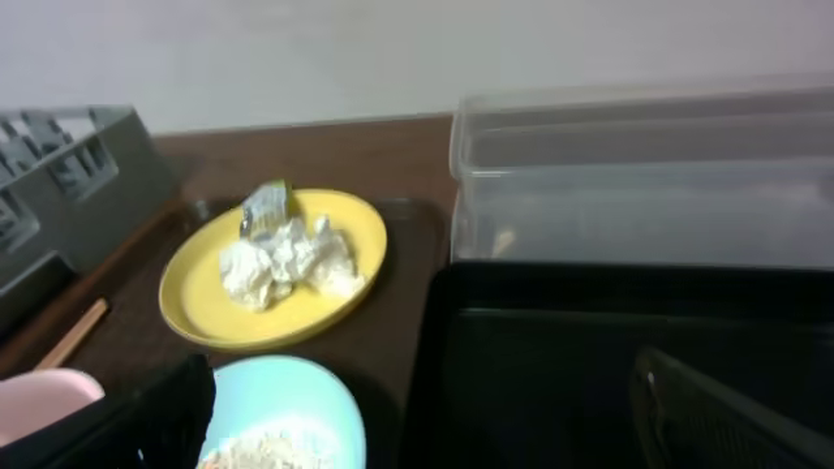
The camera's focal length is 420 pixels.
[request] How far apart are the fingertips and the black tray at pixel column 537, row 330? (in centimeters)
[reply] 21.1 centimeters
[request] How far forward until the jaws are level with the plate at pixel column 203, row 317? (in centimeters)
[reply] 19.6 centimeters
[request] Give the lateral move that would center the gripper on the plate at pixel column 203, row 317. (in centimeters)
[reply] left: 16.3 centimeters
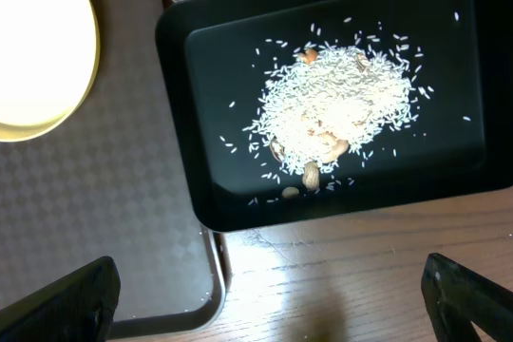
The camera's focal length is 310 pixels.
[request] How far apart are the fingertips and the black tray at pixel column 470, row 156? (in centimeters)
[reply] 26.1 centimeters
